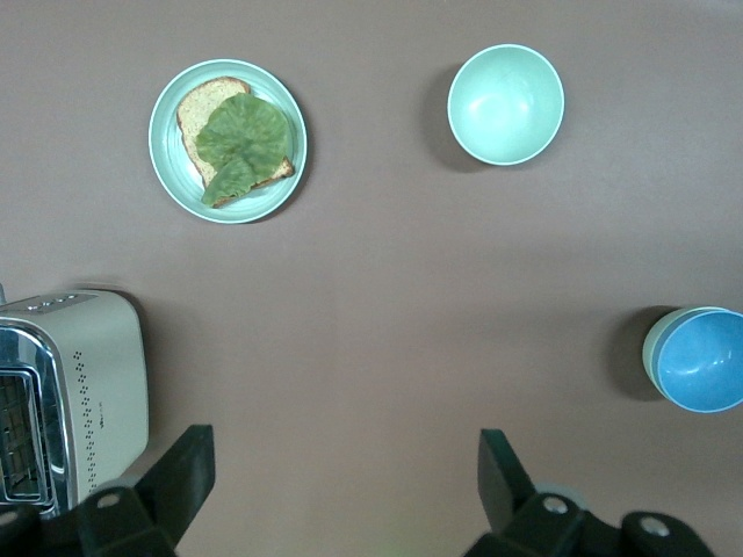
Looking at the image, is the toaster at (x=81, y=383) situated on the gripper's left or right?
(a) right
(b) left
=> (b) left
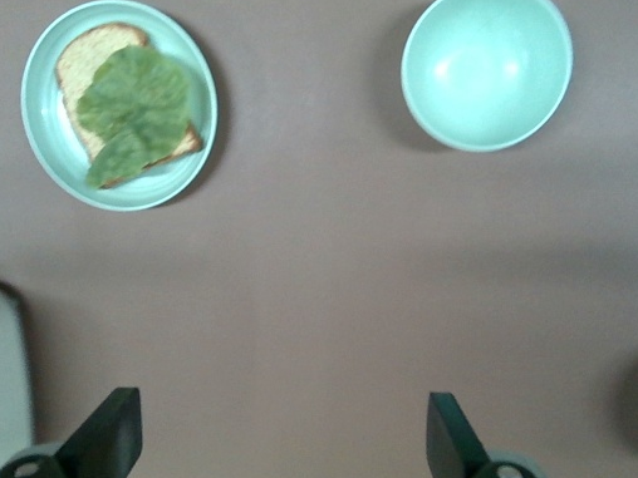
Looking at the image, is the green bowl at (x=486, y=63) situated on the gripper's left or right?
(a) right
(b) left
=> (a) right
